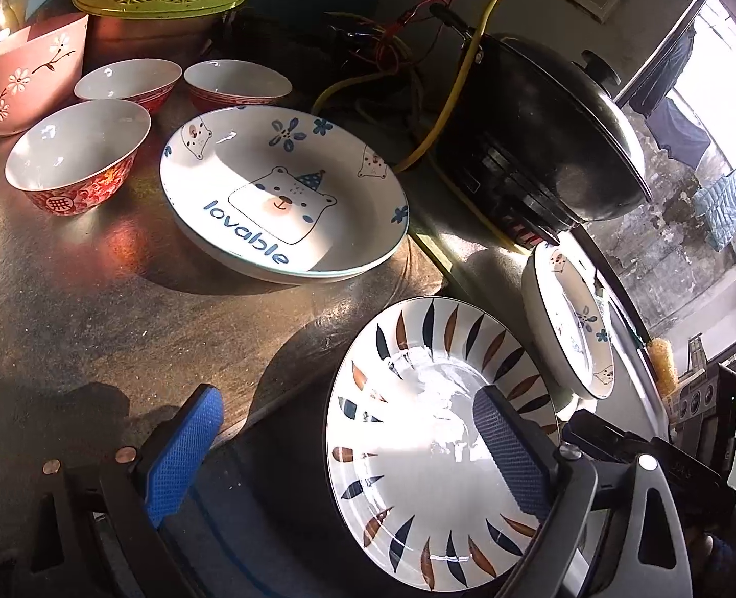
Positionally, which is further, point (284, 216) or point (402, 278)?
point (402, 278)

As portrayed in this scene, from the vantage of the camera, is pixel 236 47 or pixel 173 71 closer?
pixel 173 71

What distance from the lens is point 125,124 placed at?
0.491 feet

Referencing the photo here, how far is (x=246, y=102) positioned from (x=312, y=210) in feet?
0.385

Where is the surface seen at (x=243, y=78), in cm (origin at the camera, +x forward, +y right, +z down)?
(25.4, -12.8, -23.5)

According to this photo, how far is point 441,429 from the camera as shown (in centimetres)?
19.3

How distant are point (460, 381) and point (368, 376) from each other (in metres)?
0.080

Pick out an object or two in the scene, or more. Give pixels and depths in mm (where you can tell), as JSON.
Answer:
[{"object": "pink flowered bowl", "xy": [30, 79]}, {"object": "black lidded cooker", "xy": [547, 128], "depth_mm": 217}, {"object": "bear plate", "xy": [283, 195], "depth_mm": 222}, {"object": "bench", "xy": [72, 292]}]

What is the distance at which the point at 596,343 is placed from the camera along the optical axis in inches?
12.51

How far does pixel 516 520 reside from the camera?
165 millimetres

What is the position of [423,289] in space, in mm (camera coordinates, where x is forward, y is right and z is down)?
(251, 45, -7)

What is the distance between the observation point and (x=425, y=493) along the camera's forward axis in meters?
0.164

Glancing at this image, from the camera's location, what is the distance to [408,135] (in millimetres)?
379

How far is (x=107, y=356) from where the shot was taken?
0.394 ft

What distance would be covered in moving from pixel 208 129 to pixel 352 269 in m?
0.168

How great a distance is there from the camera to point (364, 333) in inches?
6.93

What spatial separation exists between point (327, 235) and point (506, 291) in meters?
0.187

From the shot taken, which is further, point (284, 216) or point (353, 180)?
point (353, 180)
